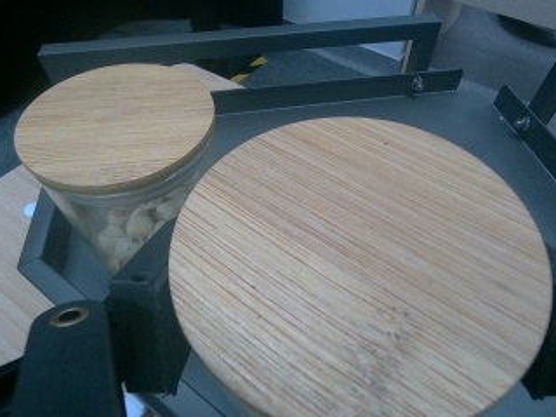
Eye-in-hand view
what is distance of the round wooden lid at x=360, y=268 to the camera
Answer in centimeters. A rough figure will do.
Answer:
7
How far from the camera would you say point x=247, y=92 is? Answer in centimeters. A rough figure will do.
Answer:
26
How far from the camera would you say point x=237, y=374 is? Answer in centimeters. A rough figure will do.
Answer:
6
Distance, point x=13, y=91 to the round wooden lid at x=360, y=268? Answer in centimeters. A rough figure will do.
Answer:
167
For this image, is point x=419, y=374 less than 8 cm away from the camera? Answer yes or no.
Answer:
Yes
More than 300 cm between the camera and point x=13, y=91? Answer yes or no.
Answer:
No
